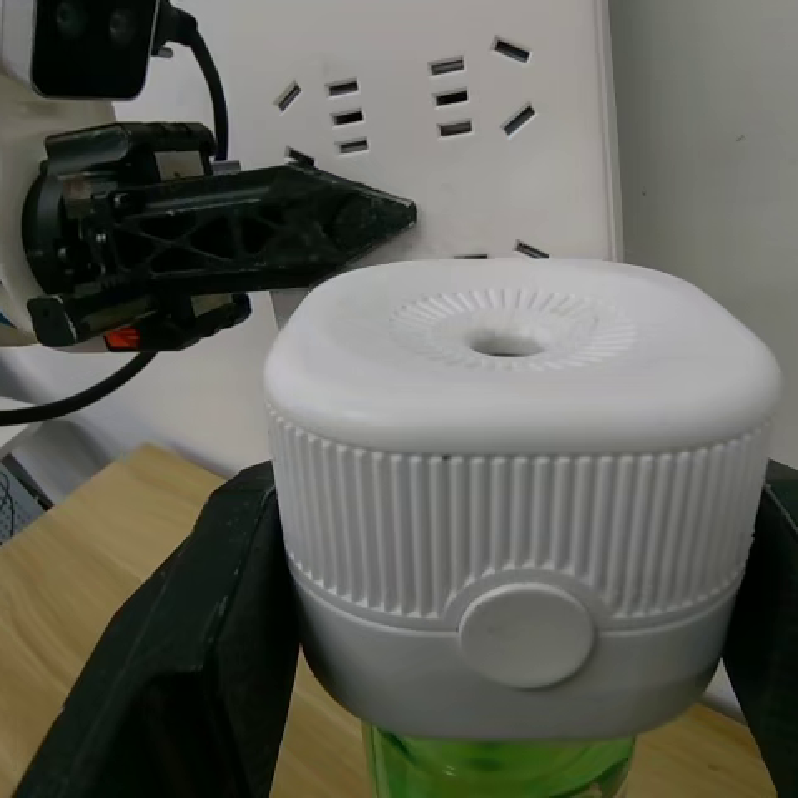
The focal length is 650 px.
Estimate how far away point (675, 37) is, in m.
0.156
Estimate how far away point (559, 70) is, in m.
0.147
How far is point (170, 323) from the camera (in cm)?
17.6
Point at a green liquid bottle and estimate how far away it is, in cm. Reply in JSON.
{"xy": [494, 768], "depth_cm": 8.0}
